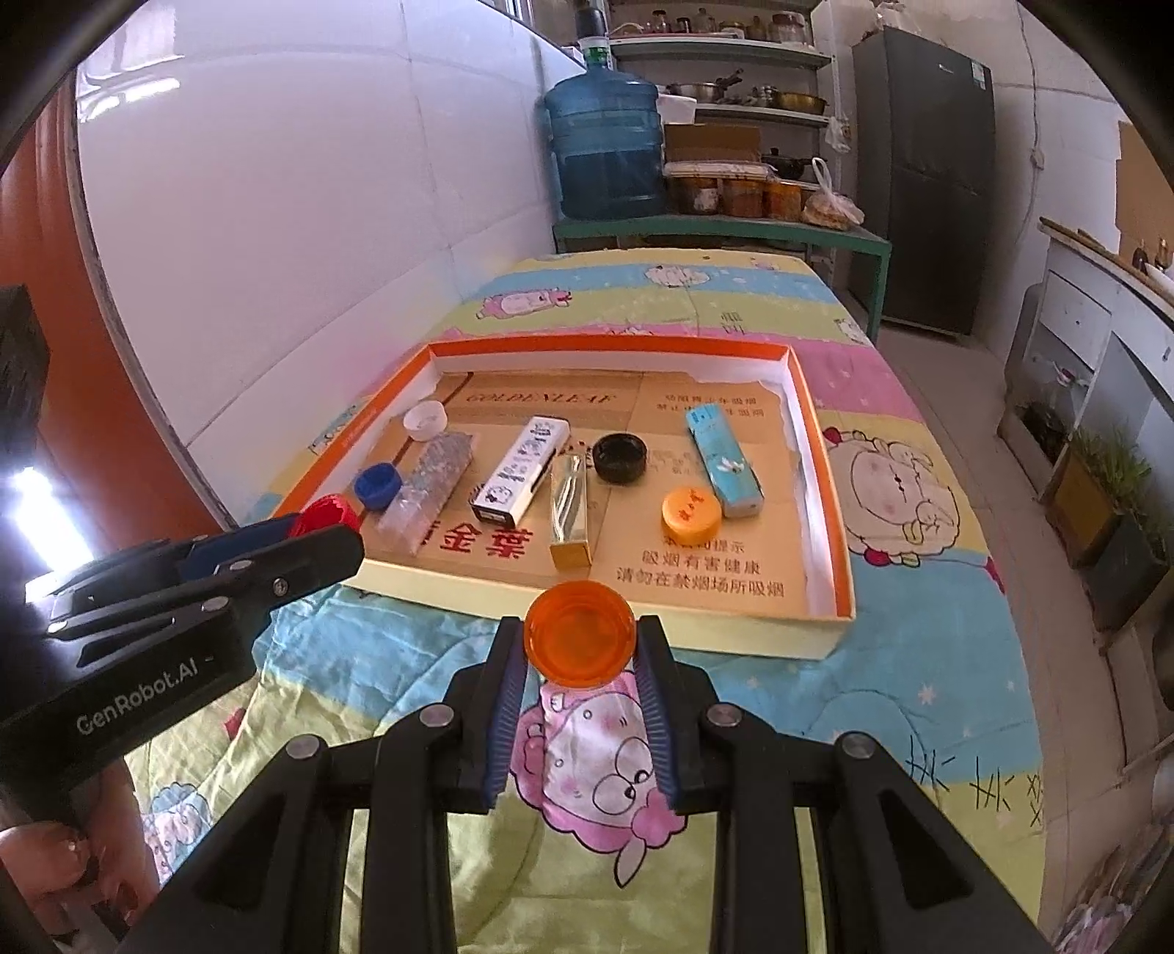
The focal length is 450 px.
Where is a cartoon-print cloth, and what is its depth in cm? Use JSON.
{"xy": [580, 859], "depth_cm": 12.3}
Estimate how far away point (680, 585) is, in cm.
20.1
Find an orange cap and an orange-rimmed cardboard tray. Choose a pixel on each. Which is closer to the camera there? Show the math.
Orange cap: at (580, 627), depth ≈ 12.0 cm
Orange-rimmed cardboard tray: at (768, 588), depth ≈ 19.3 cm
Depths: 12.0 < 19.3
Answer: orange cap
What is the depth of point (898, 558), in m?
0.193
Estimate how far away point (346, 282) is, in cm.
35.7
